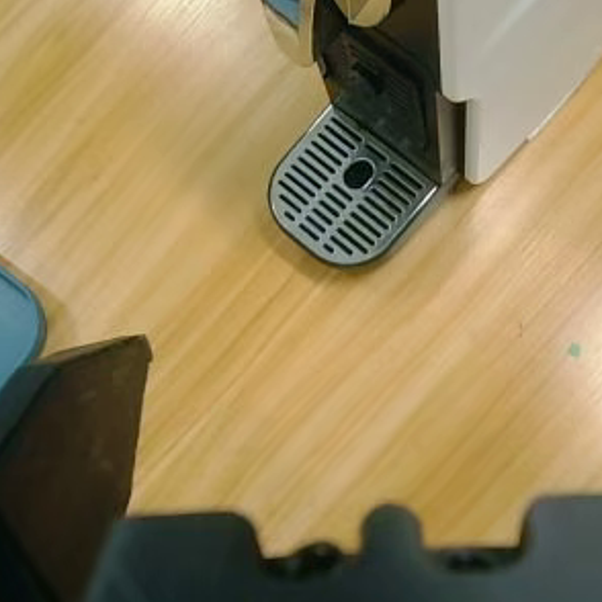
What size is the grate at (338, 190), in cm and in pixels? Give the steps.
Actual span ~ 8.4 cm
Edges: (289, 151), (400, 239)
Span in pixels = sqrt((400 - 289)**2 + (239 - 151)**2) = 142 px
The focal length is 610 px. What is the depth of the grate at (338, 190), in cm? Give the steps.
Depth = focal length * actual span / span in pixels = 610 * 8.4 / 142 = 36.1 cm
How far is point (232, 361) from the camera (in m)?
0.367
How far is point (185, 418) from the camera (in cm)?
36.5
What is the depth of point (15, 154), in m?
0.404
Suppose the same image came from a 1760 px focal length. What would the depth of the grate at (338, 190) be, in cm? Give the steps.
Depth = focal length * actual span / span in pixels = 1760 * 8.4 / 142 = 104.1 cm
